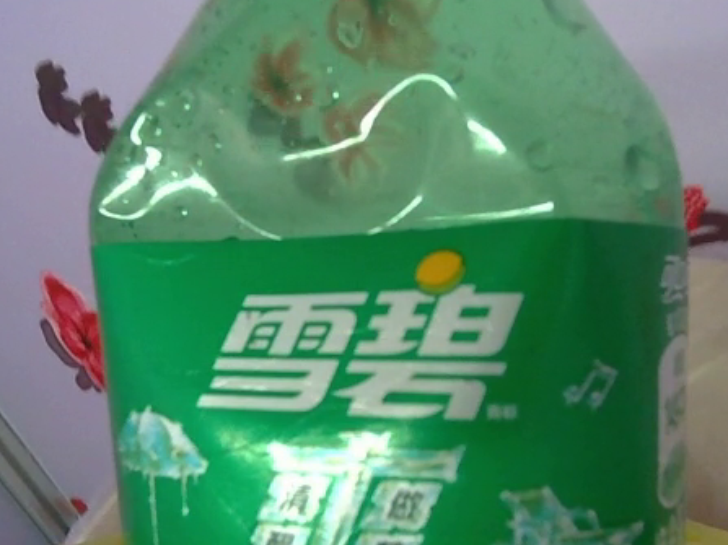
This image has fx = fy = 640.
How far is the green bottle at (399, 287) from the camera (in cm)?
6.4
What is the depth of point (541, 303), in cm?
5.3
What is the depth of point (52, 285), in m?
0.464
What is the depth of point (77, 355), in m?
0.502
